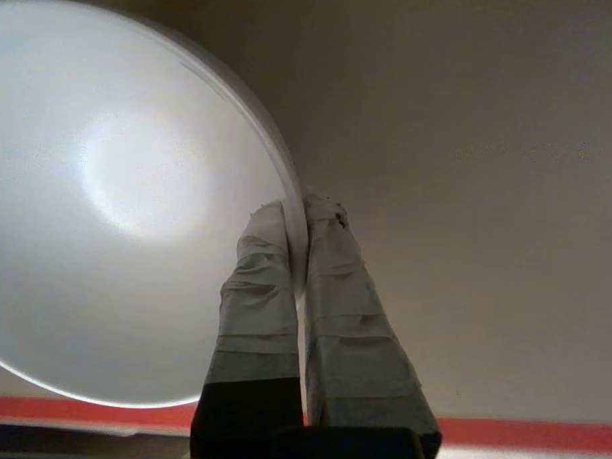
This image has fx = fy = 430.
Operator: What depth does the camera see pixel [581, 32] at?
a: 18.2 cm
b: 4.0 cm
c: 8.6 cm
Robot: a
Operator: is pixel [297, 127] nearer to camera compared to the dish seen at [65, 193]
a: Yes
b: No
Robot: b
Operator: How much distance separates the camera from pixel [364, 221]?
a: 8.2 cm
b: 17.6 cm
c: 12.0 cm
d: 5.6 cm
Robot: b
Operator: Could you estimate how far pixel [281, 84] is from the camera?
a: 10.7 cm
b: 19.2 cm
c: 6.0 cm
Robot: b
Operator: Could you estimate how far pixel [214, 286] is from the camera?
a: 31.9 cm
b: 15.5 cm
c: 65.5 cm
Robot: b
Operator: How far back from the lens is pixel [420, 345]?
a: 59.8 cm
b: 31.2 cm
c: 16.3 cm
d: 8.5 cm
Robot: c
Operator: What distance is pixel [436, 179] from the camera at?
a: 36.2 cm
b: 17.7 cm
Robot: b
